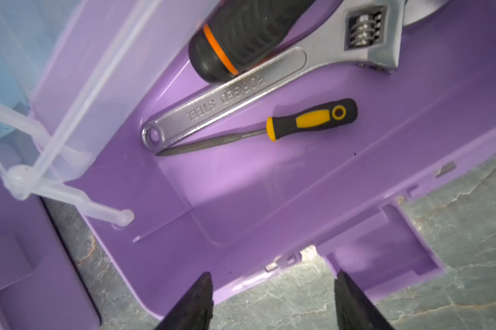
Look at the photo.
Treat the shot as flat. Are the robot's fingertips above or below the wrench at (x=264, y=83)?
below
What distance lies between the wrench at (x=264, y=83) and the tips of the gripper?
12.3 cm
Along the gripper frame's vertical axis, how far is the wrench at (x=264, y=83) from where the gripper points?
up by 7.8 cm
